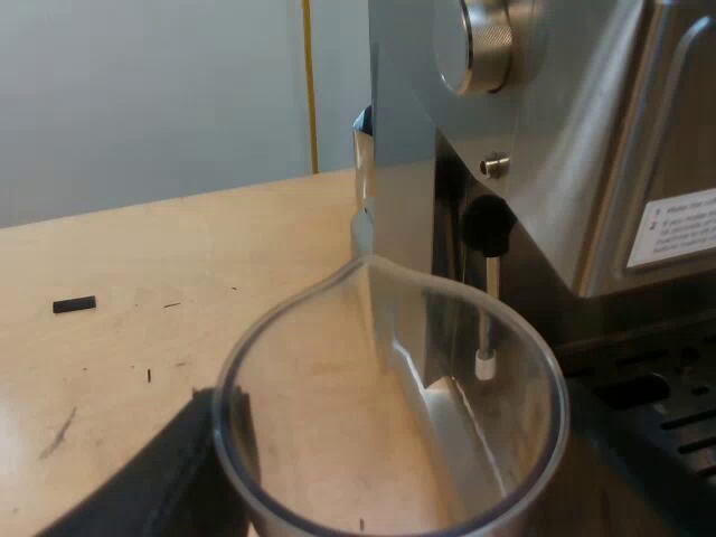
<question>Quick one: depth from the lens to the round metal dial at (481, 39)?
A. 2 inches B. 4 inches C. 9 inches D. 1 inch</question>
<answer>C</answer>
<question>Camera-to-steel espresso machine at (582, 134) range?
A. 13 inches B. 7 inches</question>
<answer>B</answer>
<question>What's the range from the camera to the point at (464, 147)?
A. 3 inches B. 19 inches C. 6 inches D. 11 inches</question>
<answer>D</answer>
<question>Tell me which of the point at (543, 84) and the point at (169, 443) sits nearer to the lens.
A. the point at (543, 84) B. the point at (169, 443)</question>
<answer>B</answer>
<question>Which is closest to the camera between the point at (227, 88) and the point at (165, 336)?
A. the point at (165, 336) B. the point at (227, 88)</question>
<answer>A</answer>
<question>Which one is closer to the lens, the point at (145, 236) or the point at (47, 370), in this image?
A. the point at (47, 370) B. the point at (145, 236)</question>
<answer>A</answer>
